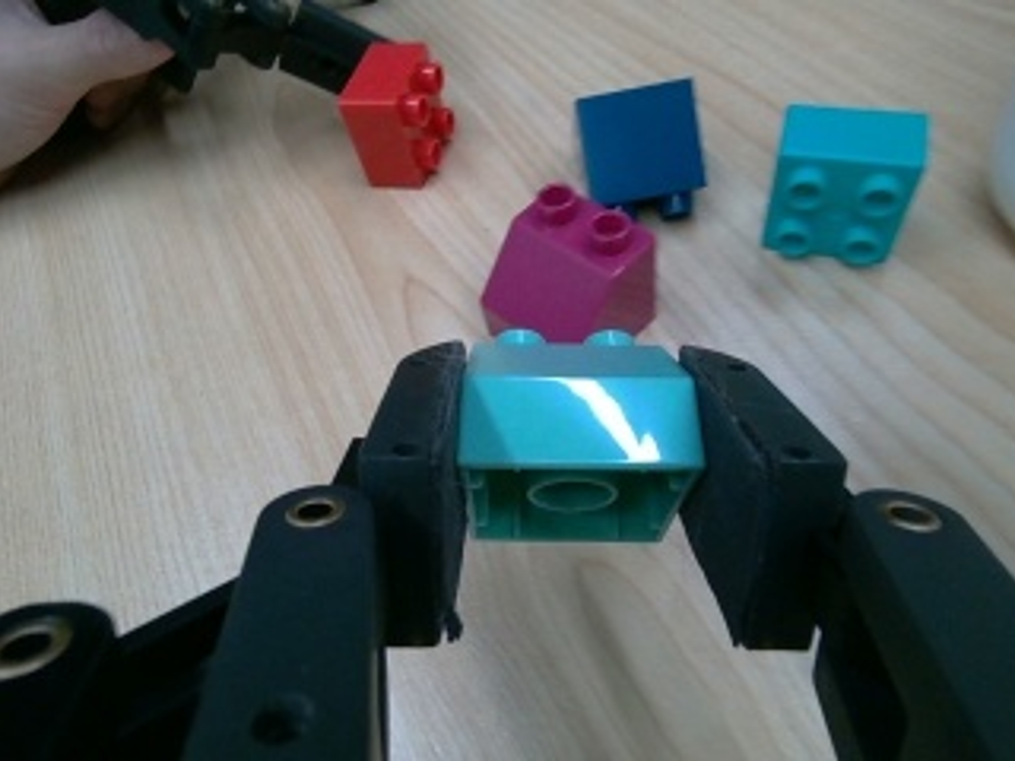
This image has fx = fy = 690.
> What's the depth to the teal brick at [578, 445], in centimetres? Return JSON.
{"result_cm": 9.2}
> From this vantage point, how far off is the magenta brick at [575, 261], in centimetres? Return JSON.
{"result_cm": 15.6}
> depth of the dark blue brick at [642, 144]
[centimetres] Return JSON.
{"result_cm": 18.2}
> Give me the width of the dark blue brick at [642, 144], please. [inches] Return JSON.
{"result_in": 1.2}
